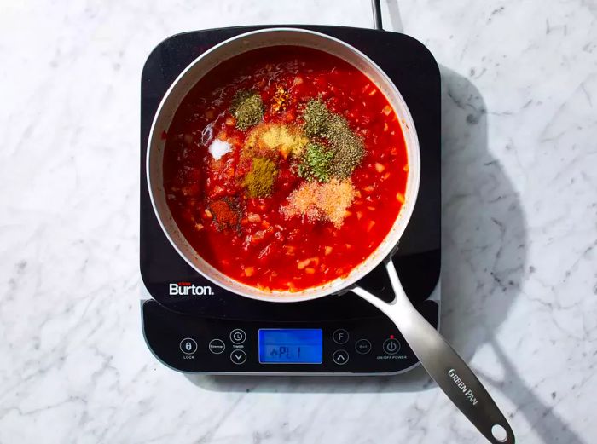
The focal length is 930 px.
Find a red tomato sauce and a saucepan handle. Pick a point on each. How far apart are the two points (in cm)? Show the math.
Red tomato sauce: pixel (263, 217), depth ≈ 89.8 cm
Saucepan handle: pixel (443, 364), depth ≈ 85.2 cm
Offset in the image plane ≈ 21.6 cm
Depth offset = 89.8 − 85.2 = 4.6 cm
Straight-line distance = √(offset in the image plane² + depth offset²) = √(21.6² + 4.6²) = 22.1 cm
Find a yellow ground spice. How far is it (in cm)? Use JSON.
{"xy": [321, 200], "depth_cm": 89.4}
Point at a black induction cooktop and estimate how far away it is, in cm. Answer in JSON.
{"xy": [309, 325], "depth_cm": 96.0}
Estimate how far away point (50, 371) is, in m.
1.016
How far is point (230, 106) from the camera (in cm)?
90.2
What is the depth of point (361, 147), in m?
0.891
